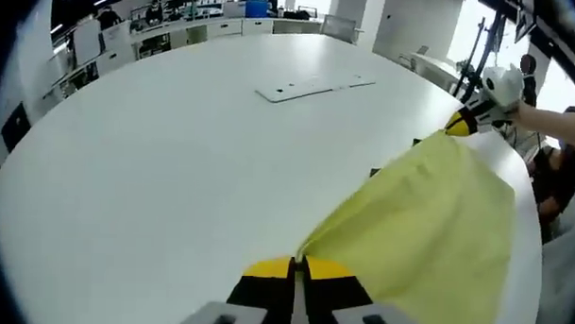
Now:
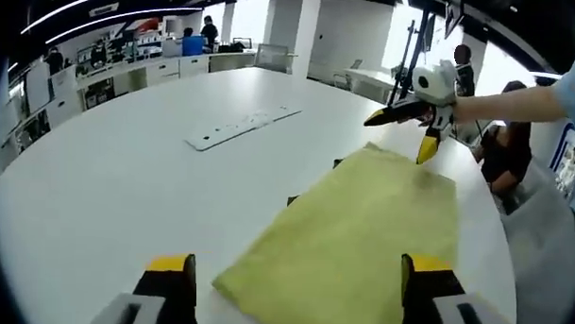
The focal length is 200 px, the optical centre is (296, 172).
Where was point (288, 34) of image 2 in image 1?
[355, 9]
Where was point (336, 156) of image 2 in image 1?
[414, 135]
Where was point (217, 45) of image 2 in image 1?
[282, 11]
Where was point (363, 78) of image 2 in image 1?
[429, 66]
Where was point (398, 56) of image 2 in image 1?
[466, 50]
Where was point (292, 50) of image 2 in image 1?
[358, 25]
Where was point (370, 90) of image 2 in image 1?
[435, 78]
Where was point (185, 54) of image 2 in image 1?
[248, 16]
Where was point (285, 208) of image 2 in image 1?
[368, 179]
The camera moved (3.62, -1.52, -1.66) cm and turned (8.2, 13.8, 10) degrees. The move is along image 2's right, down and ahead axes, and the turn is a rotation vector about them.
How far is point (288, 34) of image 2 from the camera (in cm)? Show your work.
Same point in image 1: (355, 9)
Lens distortion: too large to triangulate
Depth by eye ≈ 340.2 cm
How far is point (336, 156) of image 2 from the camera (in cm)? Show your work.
Same point in image 1: (414, 135)
Lens distortion: too large to triangulate
Depth by eye ≈ 33.4 cm
